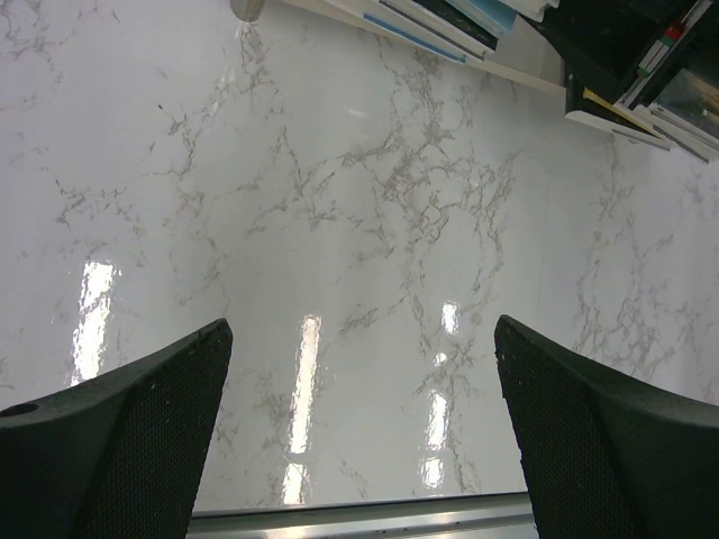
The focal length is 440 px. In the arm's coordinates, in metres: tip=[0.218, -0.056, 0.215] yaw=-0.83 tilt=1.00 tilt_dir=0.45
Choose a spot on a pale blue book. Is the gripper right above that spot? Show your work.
Pale blue book: at (492, 16)
Spot straight below the gripper: (254, 311)
Offset right in the picture ≈ 0.124 m
Offset up in the picture ≈ 0.189 m
Picture right, in the arm's axes = (cos(yaw), sin(yaw)) = (cos(-0.83), sin(-0.83)) = (0.675, -0.738)
Picture up, in the arm's axes = (-sin(yaw), cos(yaw)) = (0.738, 0.675)
Move = offset right × picture right + offset up × picture up = 0.124 × (0.675, -0.738) + 0.189 × (0.738, 0.675) = (0.223, 0.036) m
Target = tip + move = (0.218, -0.056) + (0.223, 0.036) = (0.441, -0.020) m
Distance to move = √(0.223² + 0.036²) = 0.226 m
Lined up (within 0.02 m)? 0.226 ≥ 0.02, so no
